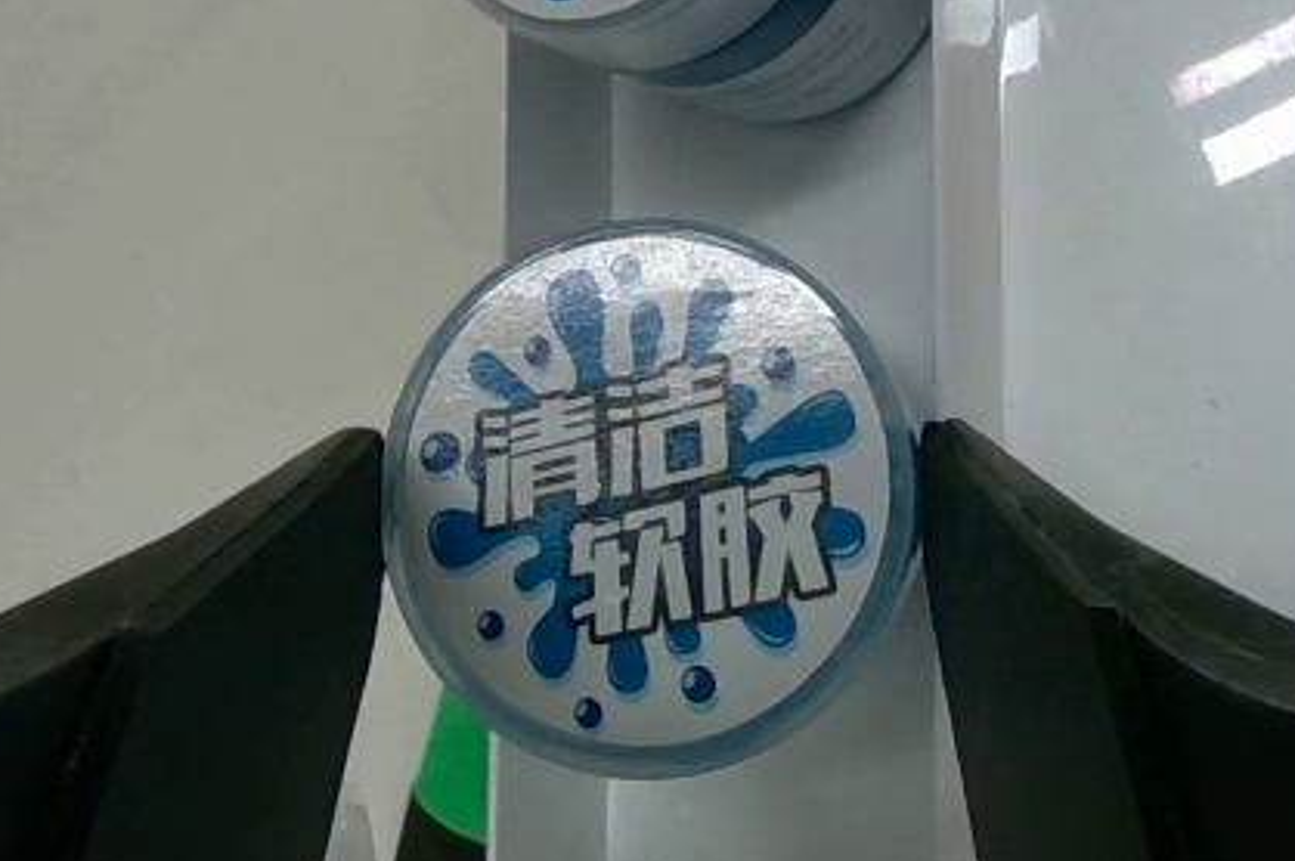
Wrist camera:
Question: Quick one: depth of the tray?
Answer: 0.195 meters

Question: gripper aperture needed for the tub?
Answer: 0.058 meters

Question: How far is the tub from me, looking through this camera?
Answer: 0.130 meters

